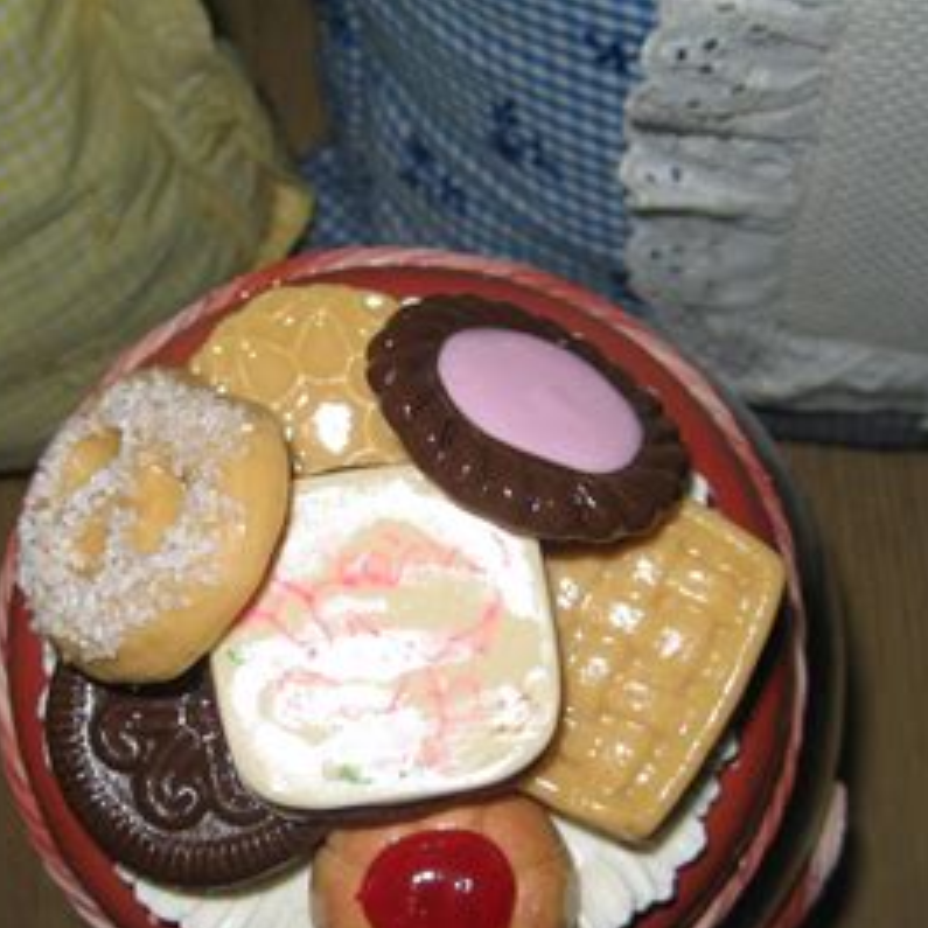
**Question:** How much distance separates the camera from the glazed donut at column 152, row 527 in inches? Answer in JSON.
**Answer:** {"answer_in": 16.8}

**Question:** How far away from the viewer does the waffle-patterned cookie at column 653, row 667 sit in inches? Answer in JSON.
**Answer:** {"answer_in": 17.9}

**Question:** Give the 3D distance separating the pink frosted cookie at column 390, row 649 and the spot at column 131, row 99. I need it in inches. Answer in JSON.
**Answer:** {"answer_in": 7.6}

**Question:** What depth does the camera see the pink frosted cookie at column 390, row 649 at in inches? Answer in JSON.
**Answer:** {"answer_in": 17.3}

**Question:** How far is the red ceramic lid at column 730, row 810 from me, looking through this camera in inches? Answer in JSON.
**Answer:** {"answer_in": 19.0}

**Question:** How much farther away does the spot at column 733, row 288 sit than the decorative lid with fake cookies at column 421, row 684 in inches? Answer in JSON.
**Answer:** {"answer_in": 5.5}

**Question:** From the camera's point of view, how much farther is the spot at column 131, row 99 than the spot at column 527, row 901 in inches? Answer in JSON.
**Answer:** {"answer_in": 5.6}

